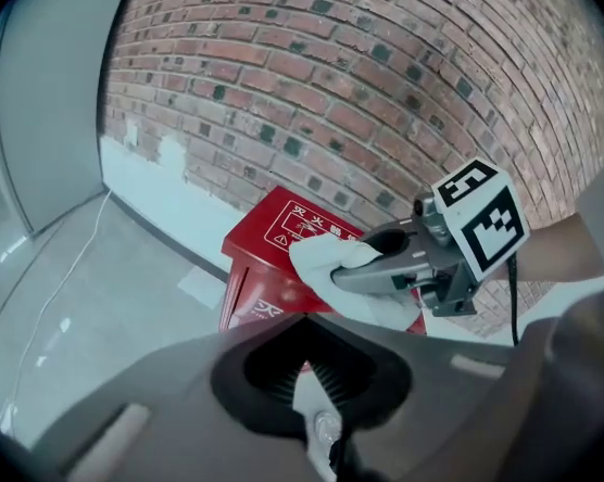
From where the camera stands, is the surface at 285,105 or the surface at 287,217 closer? the surface at 287,217
how far between the surface at 345,236 and the surface at 285,105
No need to be exact. Spell it out. thirty-four centimetres
Which would the camera see as farther away: the surface at 345,236 or the surface at 444,190? the surface at 345,236
Which one is farther, camera-wise: the surface at 280,129 or the surface at 246,172? the surface at 246,172
Please give distance of the surface at 444,190 from the surface at 246,172. No need to be exact. Spell it out. forty-seven centimetres
What distance is the surface at 330,87 from the camera at? No need to be exact. Spell it out. twenty-eight centimetres
How far apart, point to point, are the surface at 280,129 and the surface at 287,217? No need to be exact. Spell it out. twenty-six centimetres
